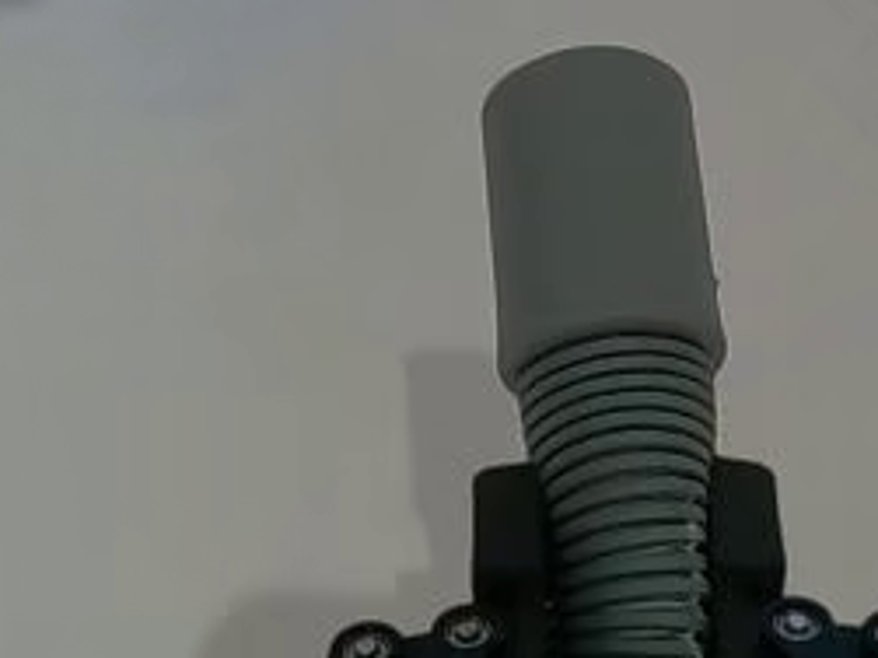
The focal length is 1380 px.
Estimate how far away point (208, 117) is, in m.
0.35
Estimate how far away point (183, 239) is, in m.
0.32
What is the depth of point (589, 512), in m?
0.17
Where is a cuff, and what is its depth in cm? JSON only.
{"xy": [599, 215], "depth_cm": 17.7}
